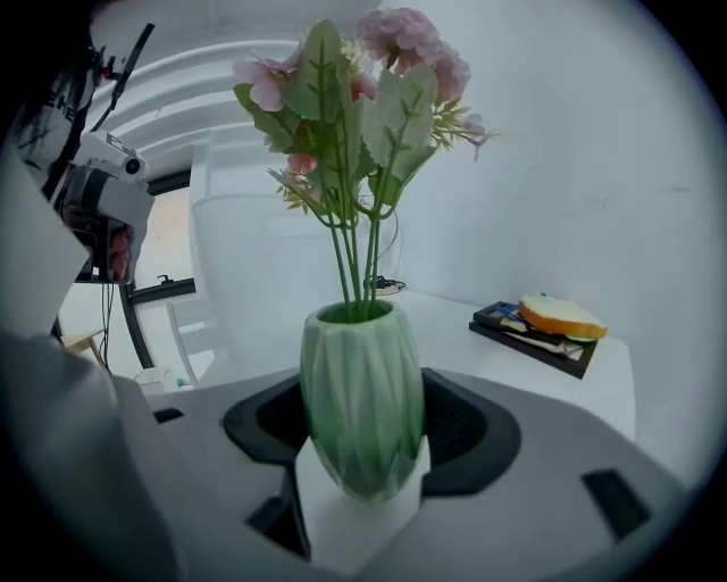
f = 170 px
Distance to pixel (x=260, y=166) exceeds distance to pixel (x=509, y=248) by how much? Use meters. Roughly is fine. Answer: 0.52 meters.
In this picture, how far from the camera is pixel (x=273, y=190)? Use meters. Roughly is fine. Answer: 0.89 meters.
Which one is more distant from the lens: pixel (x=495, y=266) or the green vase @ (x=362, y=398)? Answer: Pixel (x=495, y=266).
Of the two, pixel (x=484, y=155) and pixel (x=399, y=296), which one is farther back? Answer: Pixel (x=399, y=296).
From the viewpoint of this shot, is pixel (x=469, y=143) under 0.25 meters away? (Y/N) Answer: N.
